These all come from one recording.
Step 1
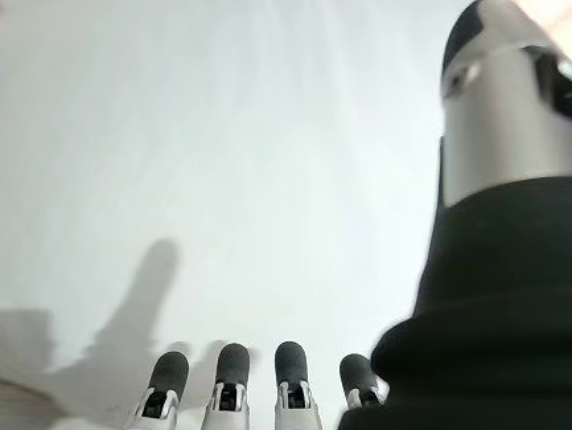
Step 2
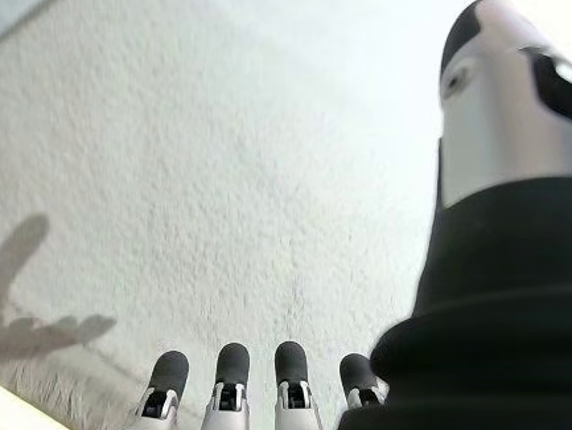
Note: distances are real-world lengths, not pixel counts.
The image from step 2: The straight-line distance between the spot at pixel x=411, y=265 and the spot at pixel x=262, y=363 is 6.7 in.
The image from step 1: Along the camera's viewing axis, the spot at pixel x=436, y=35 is 22.4 in out.
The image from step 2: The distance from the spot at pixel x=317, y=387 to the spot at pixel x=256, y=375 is 2.4 in.
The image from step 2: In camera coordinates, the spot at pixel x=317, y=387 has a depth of 14.0 in.
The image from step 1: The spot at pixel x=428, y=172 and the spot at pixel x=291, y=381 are 13.0 in apart.
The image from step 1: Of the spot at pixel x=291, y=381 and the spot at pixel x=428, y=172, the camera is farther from the spot at pixel x=428, y=172.
